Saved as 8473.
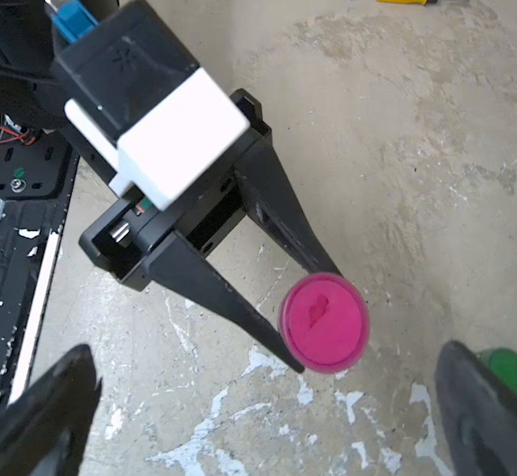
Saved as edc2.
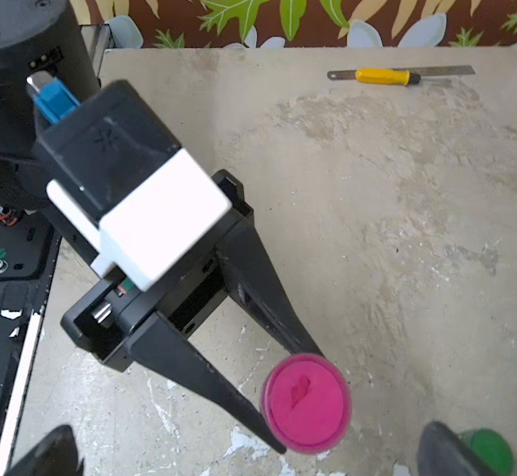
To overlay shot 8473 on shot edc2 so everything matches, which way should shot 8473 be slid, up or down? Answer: Down
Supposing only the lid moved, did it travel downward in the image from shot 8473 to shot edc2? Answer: Yes
